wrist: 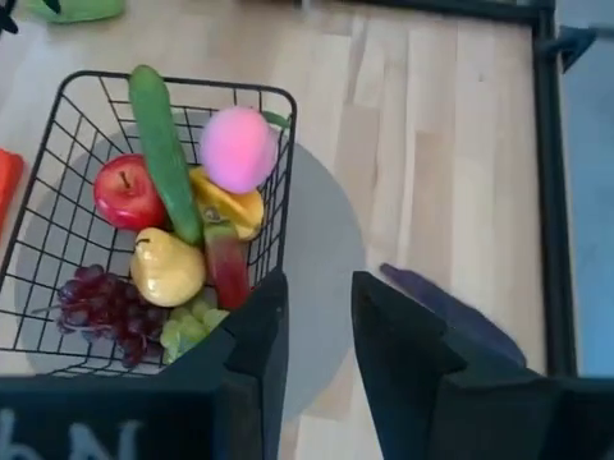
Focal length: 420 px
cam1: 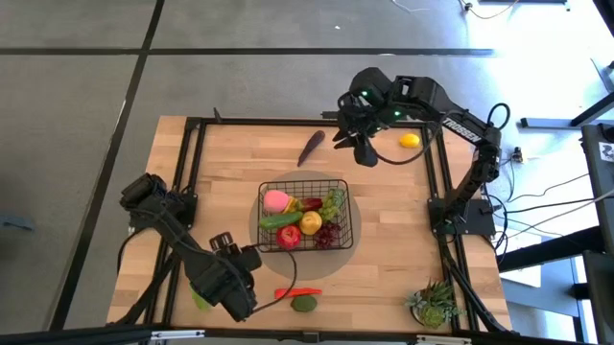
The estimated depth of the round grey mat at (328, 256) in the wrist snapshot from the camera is forty-six centimetres.
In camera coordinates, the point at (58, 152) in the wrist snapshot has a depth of forty-seven centimetres.
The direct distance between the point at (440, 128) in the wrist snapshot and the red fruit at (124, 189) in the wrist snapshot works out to thirty-nine centimetres.
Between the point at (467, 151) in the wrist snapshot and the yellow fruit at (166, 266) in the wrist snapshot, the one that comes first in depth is the yellow fruit at (166, 266) in the wrist snapshot.
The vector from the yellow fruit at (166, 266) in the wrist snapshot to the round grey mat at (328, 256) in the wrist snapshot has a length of eighteen centimetres.
